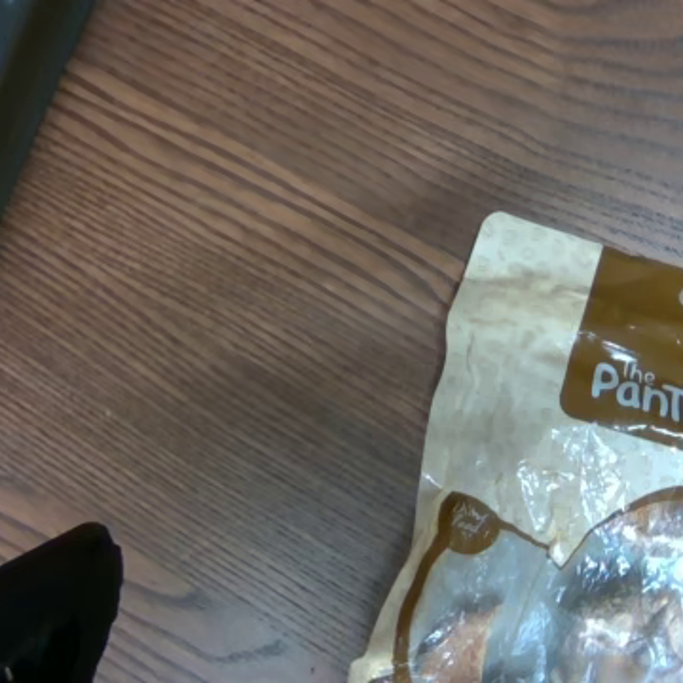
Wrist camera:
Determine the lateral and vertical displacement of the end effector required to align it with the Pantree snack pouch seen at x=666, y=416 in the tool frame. Go 7.5 centimeters to the right and 3.6 centimeters down.
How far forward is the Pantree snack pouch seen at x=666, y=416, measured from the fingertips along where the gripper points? 9.7 centimeters more.
